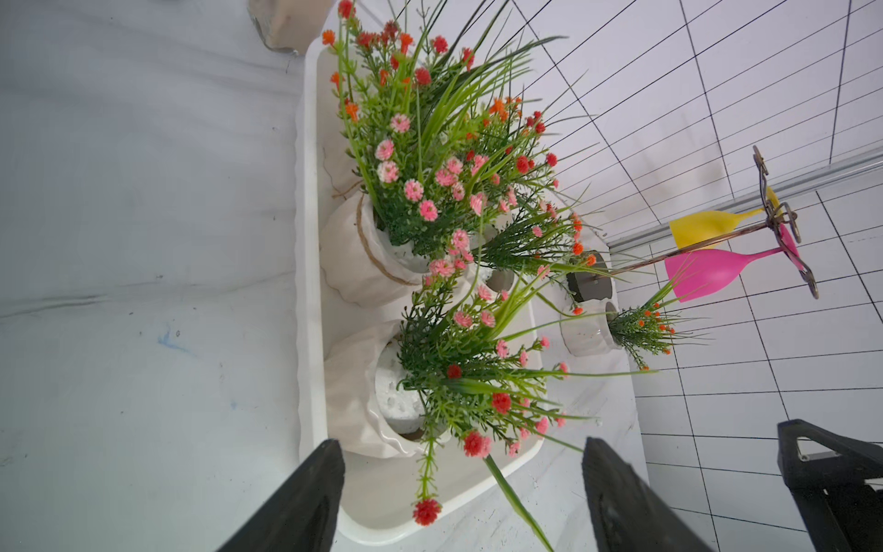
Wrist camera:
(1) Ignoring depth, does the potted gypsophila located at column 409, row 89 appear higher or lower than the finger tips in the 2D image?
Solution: Higher.
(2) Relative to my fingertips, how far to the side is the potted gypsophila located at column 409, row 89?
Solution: 2.5 centimeters left.
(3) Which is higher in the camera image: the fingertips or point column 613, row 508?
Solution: The fingertips.
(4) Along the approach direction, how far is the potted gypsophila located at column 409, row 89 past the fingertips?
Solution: 12.4 centimeters.
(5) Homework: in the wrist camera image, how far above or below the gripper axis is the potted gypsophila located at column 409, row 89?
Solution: 9.7 centimeters up.
